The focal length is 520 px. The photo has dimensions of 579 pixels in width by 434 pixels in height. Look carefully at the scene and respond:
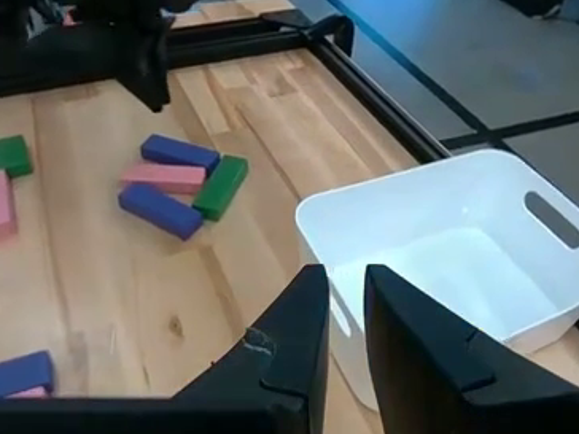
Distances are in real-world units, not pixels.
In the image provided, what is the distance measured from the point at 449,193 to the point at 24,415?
0.410 m

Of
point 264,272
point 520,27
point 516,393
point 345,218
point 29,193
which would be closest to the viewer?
point 516,393

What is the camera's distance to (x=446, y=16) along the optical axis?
290.2 centimetres

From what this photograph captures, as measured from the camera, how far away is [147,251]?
0.425 meters

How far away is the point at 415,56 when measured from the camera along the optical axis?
2522 millimetres

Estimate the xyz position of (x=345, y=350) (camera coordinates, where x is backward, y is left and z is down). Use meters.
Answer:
(-0.327, -0.036, 0.084)

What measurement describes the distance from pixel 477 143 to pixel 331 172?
5.509 ft

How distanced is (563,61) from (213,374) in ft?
9.794

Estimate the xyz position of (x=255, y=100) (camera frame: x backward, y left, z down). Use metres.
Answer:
(-0.597, 0.039, -0.134)

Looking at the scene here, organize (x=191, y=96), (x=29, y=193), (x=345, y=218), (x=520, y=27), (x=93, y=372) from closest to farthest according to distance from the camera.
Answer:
(x=93, y=372), (x=345, y=218), (x=29, y=193), (x=191, y=96), (x=520, y=27)

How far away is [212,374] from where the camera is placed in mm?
64

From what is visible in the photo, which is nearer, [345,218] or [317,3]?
[345,218]

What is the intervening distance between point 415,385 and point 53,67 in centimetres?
37.5

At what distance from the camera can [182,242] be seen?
43.4 cm

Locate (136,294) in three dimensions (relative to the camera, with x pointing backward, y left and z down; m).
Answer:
(-0.395, 0.115, 0.058)

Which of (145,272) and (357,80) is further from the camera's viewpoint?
(357,80)

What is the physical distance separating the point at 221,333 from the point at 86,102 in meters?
0.344

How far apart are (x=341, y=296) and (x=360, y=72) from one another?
0.395 m

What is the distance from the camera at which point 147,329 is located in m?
0.373

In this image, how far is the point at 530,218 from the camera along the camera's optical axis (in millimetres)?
401

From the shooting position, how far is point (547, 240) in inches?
15.29

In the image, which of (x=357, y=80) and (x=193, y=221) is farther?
(x=357, y=80)

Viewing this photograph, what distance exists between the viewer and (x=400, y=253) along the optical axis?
1.402 feet
